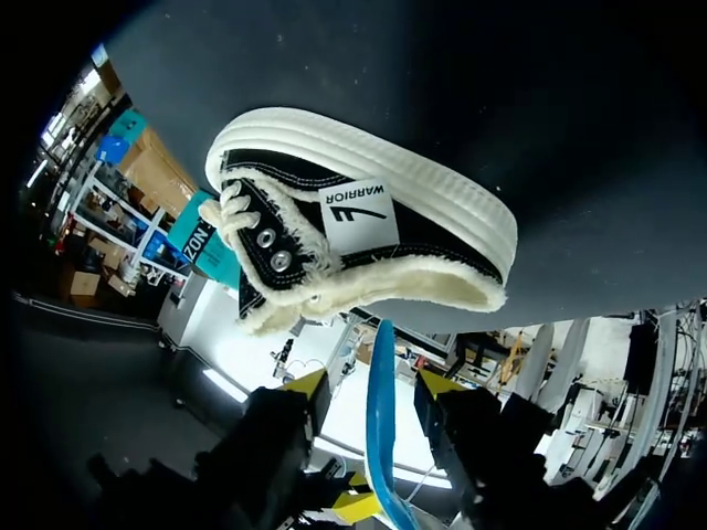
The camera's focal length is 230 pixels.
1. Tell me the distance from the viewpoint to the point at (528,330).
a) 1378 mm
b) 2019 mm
b
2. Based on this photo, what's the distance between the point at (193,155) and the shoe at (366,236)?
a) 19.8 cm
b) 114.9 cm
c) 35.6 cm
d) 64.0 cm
c
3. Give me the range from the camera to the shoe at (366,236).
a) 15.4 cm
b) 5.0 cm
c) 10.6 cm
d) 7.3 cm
c
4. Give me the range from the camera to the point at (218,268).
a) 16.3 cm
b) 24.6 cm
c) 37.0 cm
c
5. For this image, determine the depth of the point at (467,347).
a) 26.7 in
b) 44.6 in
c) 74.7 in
c
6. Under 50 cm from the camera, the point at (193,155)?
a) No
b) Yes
b
